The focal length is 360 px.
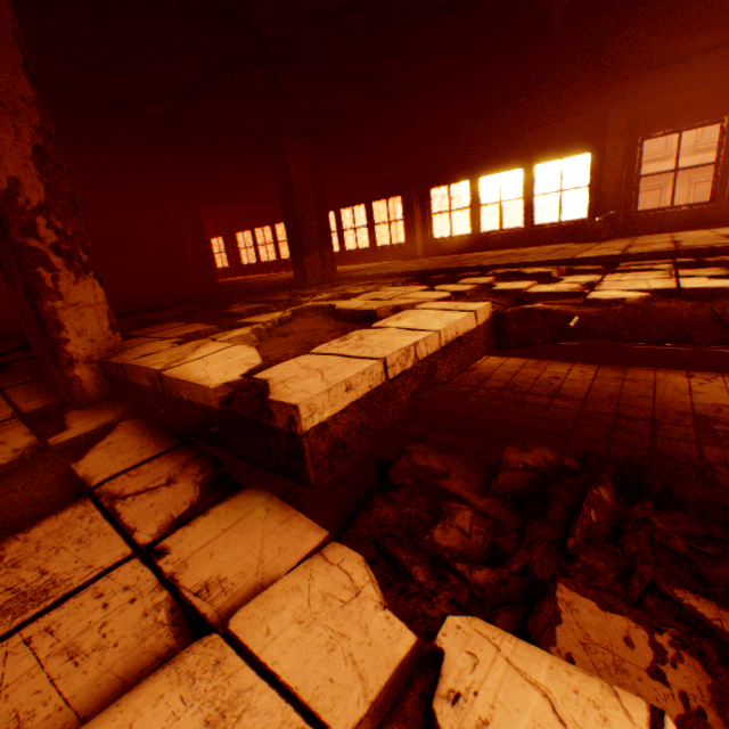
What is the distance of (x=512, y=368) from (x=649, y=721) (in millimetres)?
9413

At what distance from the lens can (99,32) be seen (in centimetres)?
346

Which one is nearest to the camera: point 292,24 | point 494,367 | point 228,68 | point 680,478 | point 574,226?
point 292,24

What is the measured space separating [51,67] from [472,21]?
444 cm

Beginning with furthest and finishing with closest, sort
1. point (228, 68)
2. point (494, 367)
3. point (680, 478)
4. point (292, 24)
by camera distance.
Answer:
1. point (494, 367)
2. point (680, 478)
3. point (228, 68)
4. point (292, 24)

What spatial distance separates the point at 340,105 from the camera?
5.68 m

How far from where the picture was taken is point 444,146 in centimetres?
905

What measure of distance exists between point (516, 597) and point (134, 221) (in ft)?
36.6

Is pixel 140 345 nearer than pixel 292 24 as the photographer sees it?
Yes

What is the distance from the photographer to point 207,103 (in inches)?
197

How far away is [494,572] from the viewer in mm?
3238

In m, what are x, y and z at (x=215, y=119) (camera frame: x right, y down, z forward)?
(-2.30, -3.80, 5.65)

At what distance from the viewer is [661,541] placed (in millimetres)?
3082

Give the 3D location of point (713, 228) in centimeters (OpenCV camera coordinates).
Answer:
(699, -273, 730)

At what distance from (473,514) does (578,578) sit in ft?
3.98

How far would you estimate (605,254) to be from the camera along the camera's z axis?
16.0 feet

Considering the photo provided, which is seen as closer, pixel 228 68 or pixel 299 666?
pixel 299 666

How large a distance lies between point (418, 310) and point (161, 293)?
9.62 m

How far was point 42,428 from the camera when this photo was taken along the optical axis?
236 centimetres

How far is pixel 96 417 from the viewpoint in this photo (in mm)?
2393

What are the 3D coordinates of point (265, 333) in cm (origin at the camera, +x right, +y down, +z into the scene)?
(-81, -26, 298)

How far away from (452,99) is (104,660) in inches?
300

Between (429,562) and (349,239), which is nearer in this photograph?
(429,562)
